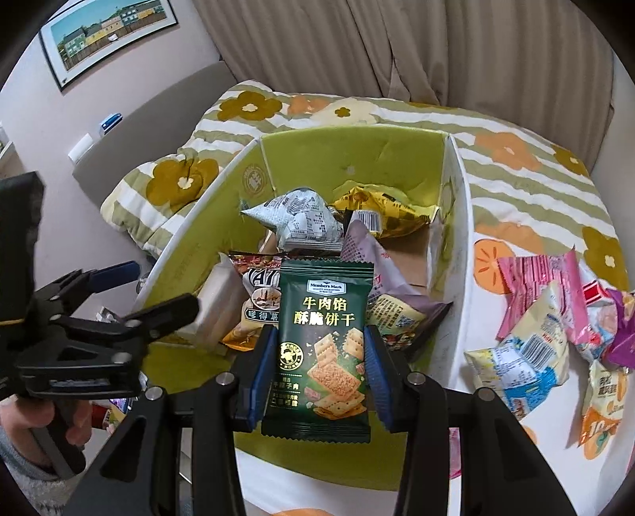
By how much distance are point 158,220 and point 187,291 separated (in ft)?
2.142

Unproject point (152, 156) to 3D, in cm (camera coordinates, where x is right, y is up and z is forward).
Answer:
(-75.6, 52.2, 83.0)

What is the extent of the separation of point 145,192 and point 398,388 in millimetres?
925

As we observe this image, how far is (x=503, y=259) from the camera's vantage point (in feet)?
0.809

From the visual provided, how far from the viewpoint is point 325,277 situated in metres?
0.123

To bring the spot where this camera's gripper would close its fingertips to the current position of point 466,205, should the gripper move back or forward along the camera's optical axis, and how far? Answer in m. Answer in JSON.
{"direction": "forward", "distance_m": 0.020}

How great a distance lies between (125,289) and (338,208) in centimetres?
124.2

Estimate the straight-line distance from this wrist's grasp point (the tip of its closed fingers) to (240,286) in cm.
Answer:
14.9

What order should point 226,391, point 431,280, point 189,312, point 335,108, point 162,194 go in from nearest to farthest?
point 226,391
point 189,312
point 431,280
point 162,194
point 335,108

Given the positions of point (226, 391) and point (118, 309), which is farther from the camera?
point (118, 309)

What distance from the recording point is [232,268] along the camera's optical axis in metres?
0.245

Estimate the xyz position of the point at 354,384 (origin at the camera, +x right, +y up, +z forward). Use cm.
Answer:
(1.6, -5.2, 10.2)

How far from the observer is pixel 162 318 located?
0.112 meters

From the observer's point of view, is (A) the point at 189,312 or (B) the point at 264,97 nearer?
(A) the point at 189,312

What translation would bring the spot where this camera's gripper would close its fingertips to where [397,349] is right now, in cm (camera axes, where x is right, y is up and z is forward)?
(5.4, -1.7, 2.7)

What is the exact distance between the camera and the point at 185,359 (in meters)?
0.217

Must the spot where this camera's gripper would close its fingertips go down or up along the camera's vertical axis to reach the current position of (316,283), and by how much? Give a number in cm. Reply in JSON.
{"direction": "up", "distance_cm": 3.0}

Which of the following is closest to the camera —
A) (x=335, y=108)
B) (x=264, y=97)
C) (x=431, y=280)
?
(x=431, y=280)

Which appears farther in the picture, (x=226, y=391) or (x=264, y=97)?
(x=264, y=97)

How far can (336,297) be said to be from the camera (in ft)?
0.389

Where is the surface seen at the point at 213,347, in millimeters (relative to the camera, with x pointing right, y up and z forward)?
(-111, -81, 234)

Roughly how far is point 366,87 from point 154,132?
1087 mm

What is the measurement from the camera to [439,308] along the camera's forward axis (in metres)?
0.135

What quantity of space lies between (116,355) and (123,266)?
137mm

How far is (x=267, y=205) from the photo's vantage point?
266 mm

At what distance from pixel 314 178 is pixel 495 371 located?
306mm

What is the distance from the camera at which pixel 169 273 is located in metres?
0.212
